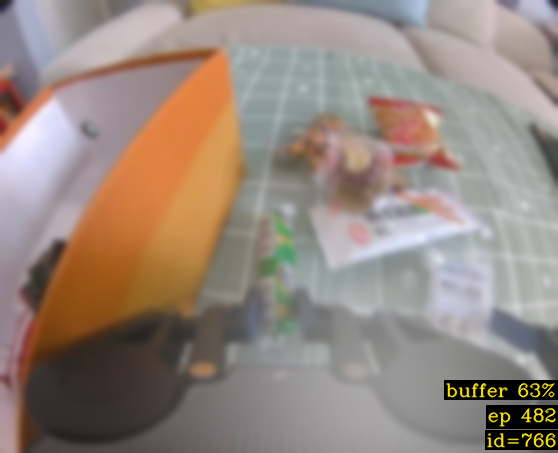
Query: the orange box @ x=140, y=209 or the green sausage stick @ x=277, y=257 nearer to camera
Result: The orange box
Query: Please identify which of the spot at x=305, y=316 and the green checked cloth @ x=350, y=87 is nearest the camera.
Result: The spot at x=305, y=316
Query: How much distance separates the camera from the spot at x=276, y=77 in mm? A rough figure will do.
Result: 326 mm
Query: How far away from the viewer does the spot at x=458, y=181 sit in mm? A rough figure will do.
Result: 222 mm
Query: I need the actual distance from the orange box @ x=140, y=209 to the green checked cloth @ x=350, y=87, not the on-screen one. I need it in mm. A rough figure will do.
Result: 326 mm
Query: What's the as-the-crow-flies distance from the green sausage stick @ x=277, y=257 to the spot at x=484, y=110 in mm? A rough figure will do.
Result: 452 mm
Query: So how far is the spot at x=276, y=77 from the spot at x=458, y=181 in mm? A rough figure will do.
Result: 277 mm
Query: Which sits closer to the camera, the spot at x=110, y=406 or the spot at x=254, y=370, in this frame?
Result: The spot at x=110, y=406
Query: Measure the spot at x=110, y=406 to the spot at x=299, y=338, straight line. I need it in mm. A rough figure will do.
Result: 130 mm
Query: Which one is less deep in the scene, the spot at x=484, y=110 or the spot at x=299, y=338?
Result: The spot at x=299, y=338
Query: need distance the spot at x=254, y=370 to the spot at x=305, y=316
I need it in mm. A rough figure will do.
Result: 47 mm
